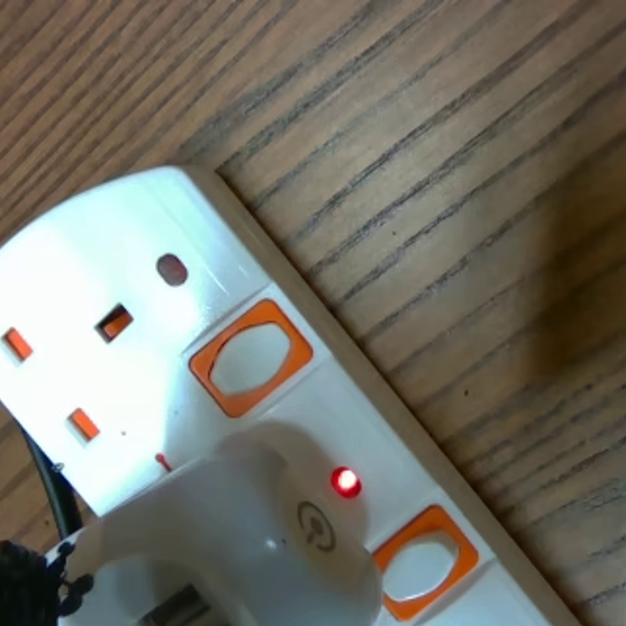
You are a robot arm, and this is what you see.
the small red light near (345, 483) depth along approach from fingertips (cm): 3
